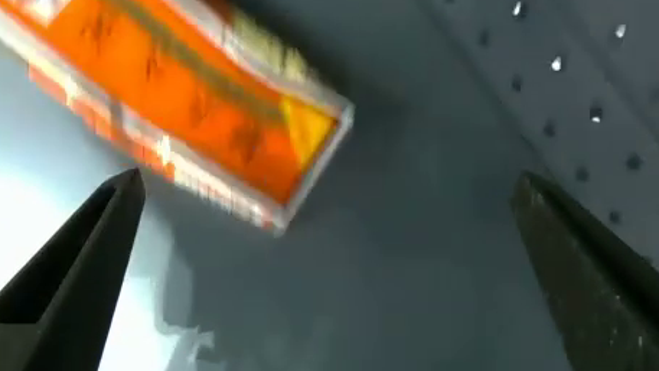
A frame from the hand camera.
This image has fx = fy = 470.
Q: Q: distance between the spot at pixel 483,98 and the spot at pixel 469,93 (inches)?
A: 0.3 inches.
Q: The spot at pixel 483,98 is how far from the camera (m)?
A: 0.227 meters.
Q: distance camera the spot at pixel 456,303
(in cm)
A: 21.1 centimeters.
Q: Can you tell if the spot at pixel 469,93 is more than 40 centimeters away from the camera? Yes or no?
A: No.
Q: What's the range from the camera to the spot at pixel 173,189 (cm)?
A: 19.3 centimeters.
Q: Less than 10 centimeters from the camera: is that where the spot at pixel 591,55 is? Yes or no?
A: No.
